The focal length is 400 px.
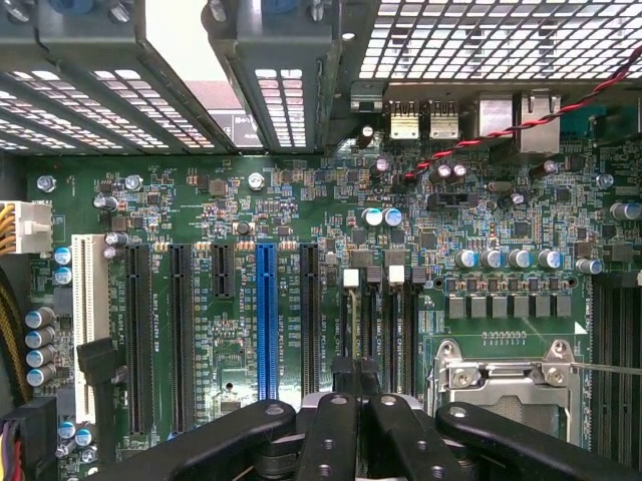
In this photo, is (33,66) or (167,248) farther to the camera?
(167,248)

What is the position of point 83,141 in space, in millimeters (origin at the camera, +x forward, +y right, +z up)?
(163, -98, 43)

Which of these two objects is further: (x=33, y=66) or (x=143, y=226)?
(x=143, y=226)

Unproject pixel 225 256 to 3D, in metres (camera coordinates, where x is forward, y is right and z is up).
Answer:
(0.183, -0.044, -0.005)

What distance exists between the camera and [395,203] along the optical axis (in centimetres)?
19.1

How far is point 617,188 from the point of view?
0.193 meters

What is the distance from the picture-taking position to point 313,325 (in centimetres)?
18.9

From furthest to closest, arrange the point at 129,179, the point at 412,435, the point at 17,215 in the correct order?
the point at 129,179 > the point at 17,215 > the point at 412,435

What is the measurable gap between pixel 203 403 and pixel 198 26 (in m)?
0.167

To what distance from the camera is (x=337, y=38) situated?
84 millimetres

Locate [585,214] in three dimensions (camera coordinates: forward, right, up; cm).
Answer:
(19.3, 13.1, 1.5)

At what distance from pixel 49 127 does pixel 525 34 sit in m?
0.165

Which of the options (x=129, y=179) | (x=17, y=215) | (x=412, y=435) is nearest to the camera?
(x=412, y=435)

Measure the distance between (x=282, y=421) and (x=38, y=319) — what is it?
14.9 centimetres

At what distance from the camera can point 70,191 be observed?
0.188m

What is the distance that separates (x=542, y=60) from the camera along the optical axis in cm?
13.8

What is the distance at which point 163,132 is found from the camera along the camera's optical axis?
0.152m

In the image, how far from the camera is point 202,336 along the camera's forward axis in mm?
191

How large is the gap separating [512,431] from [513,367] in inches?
4.25

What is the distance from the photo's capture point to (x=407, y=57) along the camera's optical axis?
136mm

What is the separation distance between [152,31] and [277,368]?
150 mm

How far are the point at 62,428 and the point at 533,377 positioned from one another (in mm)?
226
